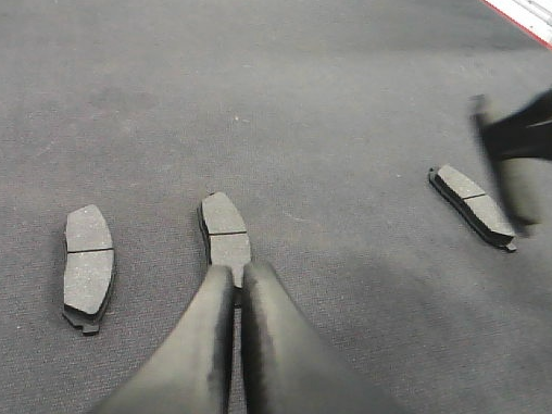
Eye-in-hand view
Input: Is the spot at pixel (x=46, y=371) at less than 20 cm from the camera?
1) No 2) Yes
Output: 1)
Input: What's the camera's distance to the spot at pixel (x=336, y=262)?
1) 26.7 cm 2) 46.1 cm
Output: 2)
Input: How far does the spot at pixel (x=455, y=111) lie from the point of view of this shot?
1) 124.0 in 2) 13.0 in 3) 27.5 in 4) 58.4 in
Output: 3)
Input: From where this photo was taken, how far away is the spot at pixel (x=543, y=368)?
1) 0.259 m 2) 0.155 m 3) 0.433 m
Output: 3)
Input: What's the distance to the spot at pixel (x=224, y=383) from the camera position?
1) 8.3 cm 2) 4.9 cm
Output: 1)
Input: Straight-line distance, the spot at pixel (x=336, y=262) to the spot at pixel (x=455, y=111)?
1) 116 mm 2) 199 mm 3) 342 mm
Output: 3)
